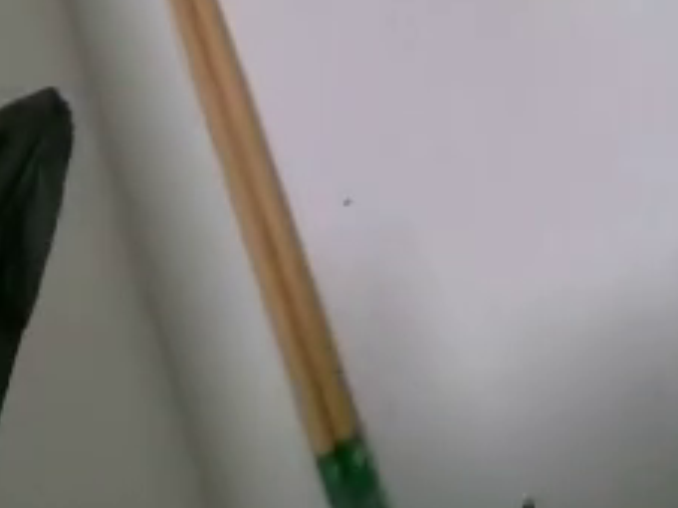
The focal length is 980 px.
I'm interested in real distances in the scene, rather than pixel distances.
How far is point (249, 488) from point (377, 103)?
0.107 metres

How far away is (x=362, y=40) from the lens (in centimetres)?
26.9

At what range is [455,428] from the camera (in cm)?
25.7

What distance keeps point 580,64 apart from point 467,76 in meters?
0.031

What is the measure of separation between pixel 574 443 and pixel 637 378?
23 mm

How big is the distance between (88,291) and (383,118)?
0.300ft

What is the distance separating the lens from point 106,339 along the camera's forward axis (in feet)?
0.759

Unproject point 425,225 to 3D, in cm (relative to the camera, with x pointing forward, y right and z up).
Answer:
(26.3, 2.3, 0.8)

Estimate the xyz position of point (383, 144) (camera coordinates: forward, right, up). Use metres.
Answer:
(0.266, 0.012, 0.030)

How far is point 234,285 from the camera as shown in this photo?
0.266m

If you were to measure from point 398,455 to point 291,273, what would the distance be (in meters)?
0.055

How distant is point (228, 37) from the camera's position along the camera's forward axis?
0.273 metres

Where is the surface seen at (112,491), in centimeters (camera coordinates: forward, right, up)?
(21.3, -4.8, -4.9)

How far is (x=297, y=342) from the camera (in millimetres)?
261

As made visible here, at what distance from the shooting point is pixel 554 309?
0.255 metres

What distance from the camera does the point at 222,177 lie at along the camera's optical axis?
26.8cm

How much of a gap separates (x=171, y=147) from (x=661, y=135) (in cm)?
13.2

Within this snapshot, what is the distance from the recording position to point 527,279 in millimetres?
257
